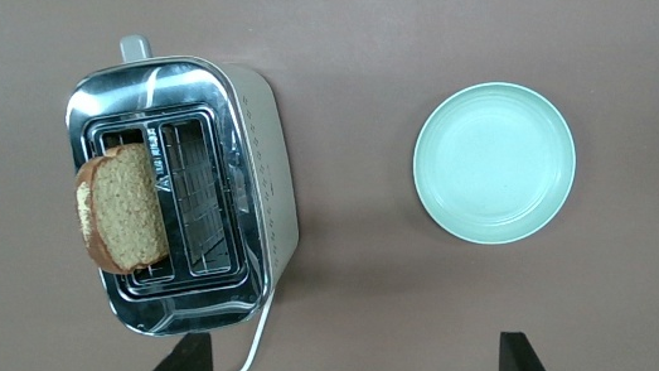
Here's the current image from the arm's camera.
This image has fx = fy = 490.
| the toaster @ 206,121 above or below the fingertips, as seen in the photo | Above. |
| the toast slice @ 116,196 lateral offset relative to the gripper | 217mm to the left. |
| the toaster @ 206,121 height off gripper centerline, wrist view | 71mm up. |
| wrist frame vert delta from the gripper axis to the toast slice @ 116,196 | 9mm up. |
